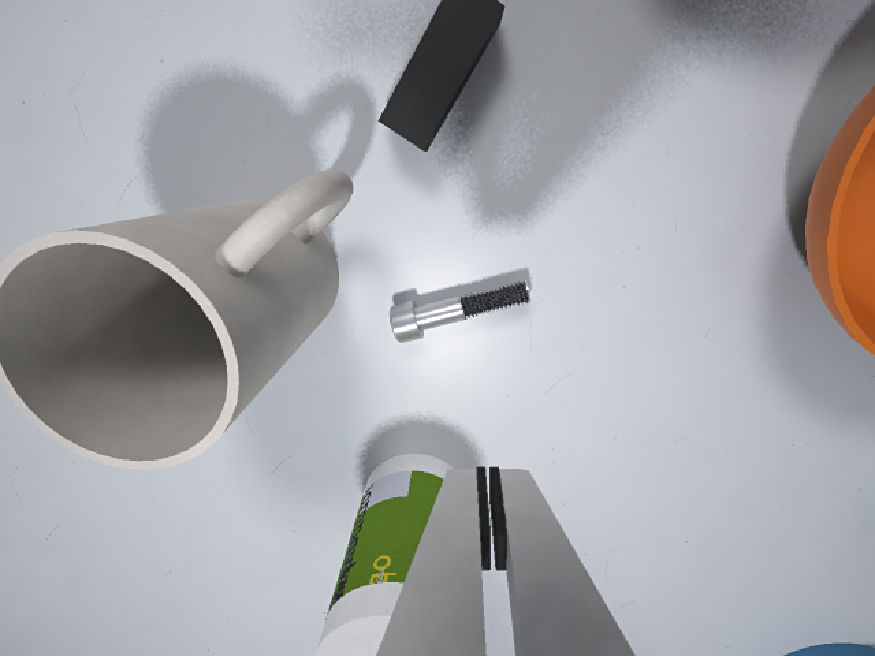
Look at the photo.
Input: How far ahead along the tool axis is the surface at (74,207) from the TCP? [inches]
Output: That'd be 4.9 inches.
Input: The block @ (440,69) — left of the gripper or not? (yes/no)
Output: yes
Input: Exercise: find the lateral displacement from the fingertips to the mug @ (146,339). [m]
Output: 0.128 metres left, roughly.
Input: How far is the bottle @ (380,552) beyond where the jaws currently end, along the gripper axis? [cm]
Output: It's 5.5 centimetres.
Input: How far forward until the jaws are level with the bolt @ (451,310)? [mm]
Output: 109 millimetres.
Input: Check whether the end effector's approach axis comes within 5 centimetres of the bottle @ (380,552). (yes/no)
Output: no
